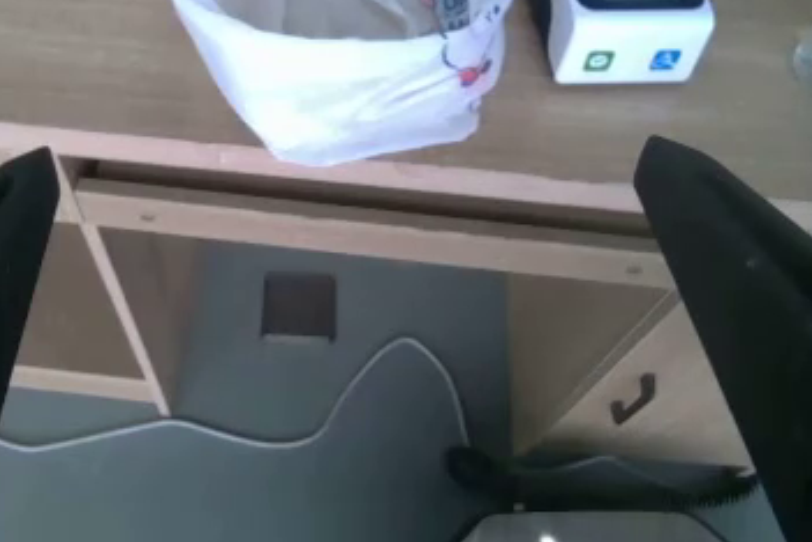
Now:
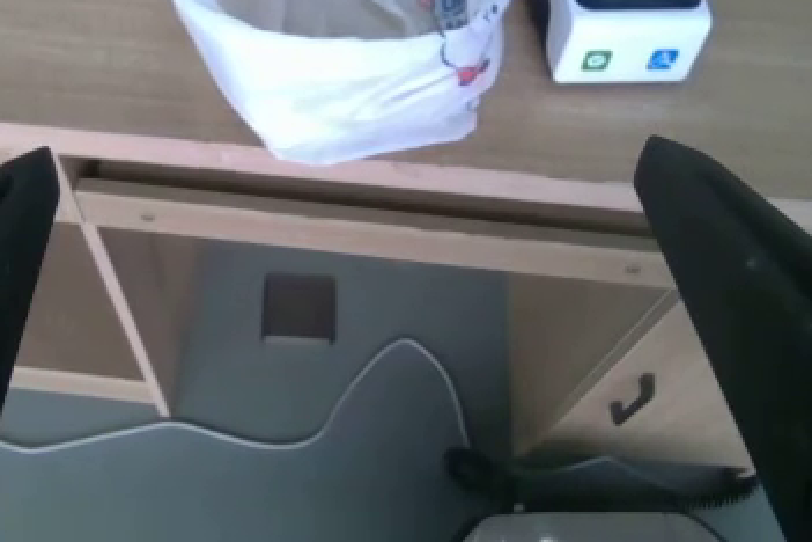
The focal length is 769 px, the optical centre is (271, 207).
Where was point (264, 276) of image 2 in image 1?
[264, 276]
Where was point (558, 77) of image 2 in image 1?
[560, 78]
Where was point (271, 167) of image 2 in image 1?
[270, 168]
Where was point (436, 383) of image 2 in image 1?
[436, 382]
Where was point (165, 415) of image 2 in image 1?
[165, 414]
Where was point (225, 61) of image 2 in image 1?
[225, 61]
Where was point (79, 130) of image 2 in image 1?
[79, 131]
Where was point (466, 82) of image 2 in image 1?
[467, 82]
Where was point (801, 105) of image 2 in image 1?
[804, 105]
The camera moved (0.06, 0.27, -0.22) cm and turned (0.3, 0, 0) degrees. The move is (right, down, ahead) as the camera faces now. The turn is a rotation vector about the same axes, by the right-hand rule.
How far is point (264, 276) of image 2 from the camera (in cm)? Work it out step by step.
In image 1: (264, 276)
Lens distortion: small
Corrected for the turn = (264, 276) rotated by (-0.3, 0, 0) degrees = (264, 280)
Shift in y = 280 − 276 = 4 px, too small to triangulate
Depth by eye ≈ 120.6 cm
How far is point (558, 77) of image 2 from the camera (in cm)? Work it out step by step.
In image 1: (560, 78)
Lens distortion: small
Corrected for the turn = (560, 78) rotated by (-0.3, 0, 0) degrees = (560, 82)
Shift in y = 82 − 77 = 5 px, too small to triangulate
Depth by eye ≈ 50.2 cm
